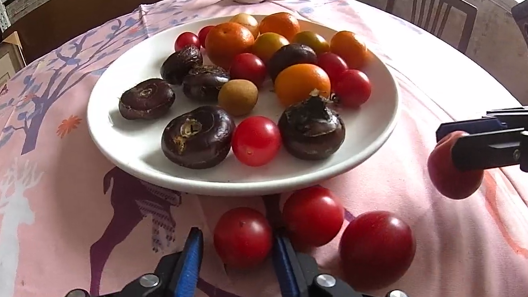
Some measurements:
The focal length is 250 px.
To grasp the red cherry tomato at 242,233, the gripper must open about 0.03 m.
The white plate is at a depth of 0.16 m.
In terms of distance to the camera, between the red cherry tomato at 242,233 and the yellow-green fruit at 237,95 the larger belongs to the yellow-green fruit.
